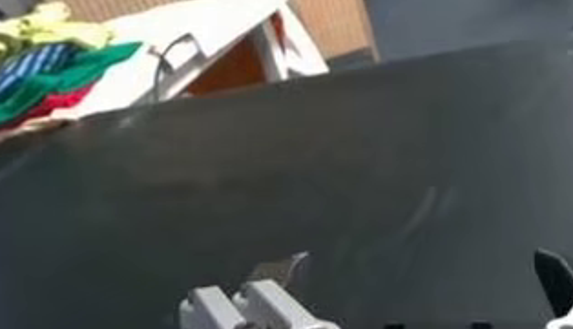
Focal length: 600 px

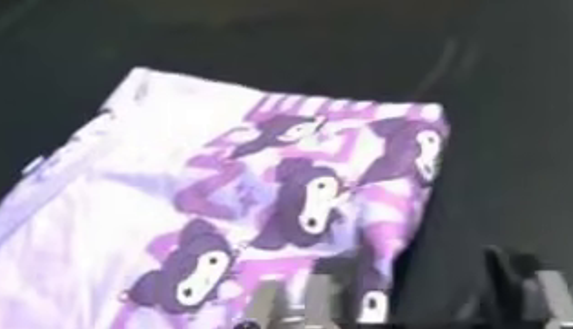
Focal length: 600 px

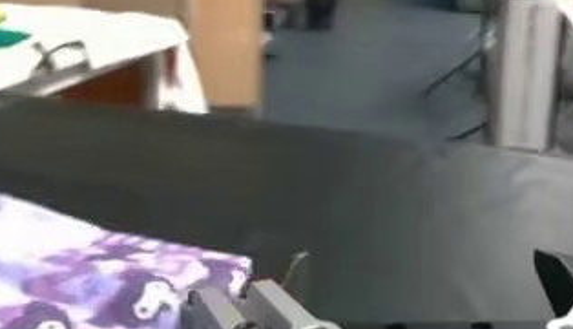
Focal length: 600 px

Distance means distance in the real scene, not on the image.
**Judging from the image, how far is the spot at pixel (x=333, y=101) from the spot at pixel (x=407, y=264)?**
296.9 centimetres

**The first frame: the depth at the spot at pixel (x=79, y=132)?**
83.9 centimetres

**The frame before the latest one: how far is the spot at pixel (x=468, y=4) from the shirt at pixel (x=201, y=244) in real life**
22.8 centimetres

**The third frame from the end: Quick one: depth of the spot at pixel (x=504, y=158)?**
41.6 centimetres

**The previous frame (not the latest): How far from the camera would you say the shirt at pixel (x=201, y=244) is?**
28.4 centimetres

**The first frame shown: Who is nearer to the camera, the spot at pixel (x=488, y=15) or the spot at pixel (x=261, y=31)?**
The spot at pixel (x=261, y=31)

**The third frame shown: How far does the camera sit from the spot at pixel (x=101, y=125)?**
76.4 centimetres

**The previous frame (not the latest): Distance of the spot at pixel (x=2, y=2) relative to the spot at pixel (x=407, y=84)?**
64.9 centimetres

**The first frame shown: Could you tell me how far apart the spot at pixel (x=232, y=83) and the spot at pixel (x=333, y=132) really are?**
96.8 centimetres

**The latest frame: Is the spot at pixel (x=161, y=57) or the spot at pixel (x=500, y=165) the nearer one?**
The spot at pixel (x=500, y=165)

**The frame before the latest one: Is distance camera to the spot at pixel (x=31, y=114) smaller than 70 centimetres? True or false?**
True

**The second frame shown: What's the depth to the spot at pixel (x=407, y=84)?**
34.9 centimetres

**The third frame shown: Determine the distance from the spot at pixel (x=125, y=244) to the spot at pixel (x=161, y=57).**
102.2 centimetres

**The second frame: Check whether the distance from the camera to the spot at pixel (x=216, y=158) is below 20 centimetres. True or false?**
False

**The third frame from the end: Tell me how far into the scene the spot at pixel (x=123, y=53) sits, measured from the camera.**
109.0 centimetres

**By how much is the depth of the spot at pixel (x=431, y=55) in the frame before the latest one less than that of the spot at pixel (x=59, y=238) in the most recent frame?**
12.7 centimetres

